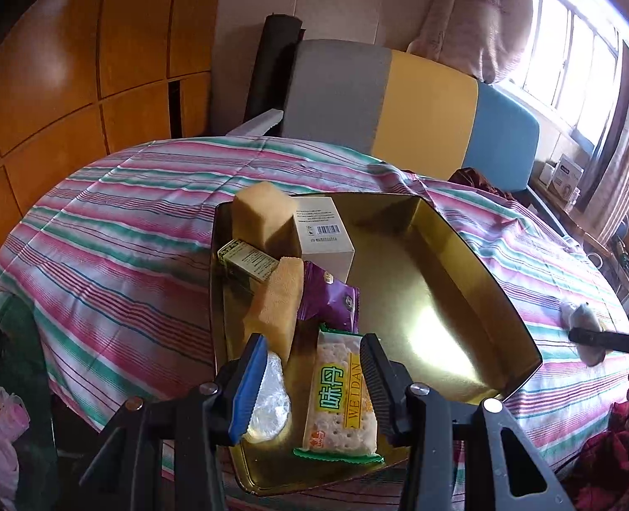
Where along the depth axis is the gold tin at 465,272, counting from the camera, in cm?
27.4cm

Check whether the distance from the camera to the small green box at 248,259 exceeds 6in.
Yes

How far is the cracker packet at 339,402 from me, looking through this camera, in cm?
15.5cm

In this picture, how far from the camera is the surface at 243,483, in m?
0.091m

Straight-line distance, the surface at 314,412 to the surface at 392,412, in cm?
10.4cm

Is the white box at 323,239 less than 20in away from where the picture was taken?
Yes

